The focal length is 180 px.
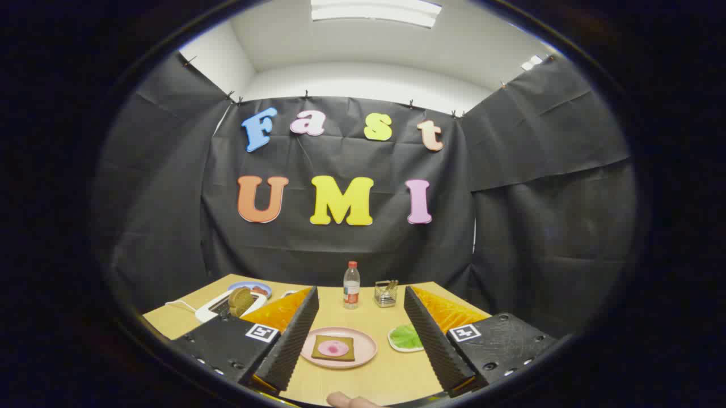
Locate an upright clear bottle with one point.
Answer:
(351, 286)

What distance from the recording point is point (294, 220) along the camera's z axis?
3.192 feet

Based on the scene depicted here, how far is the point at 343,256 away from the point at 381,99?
1298 mm

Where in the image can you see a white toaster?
(209, 310)

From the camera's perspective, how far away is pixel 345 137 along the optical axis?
108.3 cm

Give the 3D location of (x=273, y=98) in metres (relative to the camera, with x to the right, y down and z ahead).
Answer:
(-0.723, -0.962, 0.998)

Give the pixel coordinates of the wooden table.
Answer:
[363,383]

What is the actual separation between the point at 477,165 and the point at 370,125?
0.806 metres

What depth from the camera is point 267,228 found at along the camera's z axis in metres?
0.923

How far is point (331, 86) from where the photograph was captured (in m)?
1.104

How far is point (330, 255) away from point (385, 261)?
1.071 feet

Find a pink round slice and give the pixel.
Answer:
[333,347]

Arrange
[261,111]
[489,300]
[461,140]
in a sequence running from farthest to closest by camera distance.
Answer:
[461,140] > [261,111] > [489,300]

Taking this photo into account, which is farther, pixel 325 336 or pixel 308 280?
pixel 308 280

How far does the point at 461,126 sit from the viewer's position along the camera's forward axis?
1.214 meters

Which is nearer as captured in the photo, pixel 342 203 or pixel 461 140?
pixel 342 203

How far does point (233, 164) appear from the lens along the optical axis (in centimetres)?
90.4

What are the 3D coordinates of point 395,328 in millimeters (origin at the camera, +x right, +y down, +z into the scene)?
(88, 455, 464)

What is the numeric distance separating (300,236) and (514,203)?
4.031ft

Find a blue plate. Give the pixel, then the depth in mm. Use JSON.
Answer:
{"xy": [250, 285], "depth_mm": 642}

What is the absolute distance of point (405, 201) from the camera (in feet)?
3.597

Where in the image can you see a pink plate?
(364, 352)

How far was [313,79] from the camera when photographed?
1092mm
